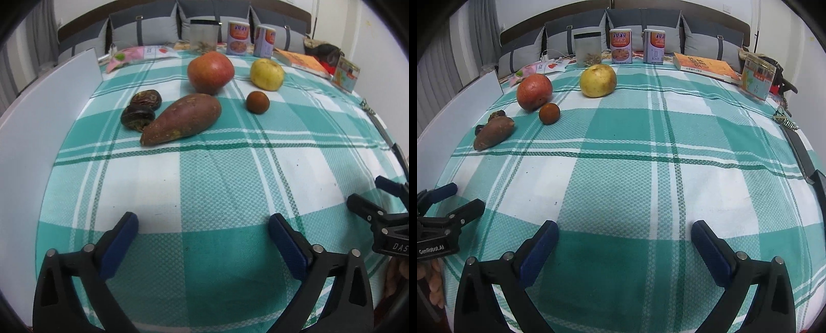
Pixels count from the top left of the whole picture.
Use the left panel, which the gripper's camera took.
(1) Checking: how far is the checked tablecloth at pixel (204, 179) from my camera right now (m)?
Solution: Roughly 0.131 m from the viewpoint.
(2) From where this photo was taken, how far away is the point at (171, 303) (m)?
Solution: Looks like 0.075 m.
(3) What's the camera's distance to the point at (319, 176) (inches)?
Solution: About 5.2 in from the camera.
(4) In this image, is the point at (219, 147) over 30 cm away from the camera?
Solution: No.
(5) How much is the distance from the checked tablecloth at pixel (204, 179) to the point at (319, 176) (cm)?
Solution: Just about 12.2 cm.
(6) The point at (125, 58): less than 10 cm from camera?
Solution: No.
